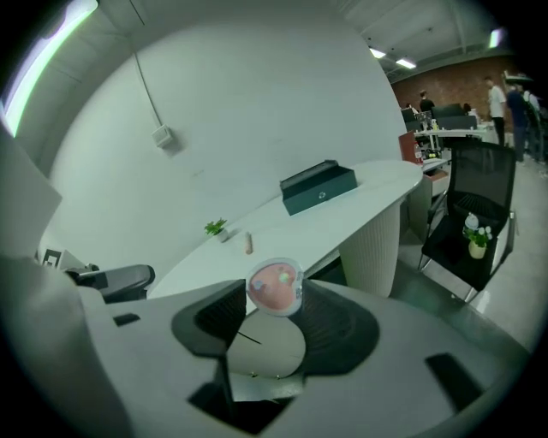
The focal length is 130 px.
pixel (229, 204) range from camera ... 663 millimeters
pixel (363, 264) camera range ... 465 millimeters
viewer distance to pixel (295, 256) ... 248 millimeters
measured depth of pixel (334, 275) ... 951 millimeters
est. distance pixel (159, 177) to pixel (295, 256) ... 754 millimeters
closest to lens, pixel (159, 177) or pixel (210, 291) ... pixel (210, 291)
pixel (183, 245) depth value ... 655 millimeters
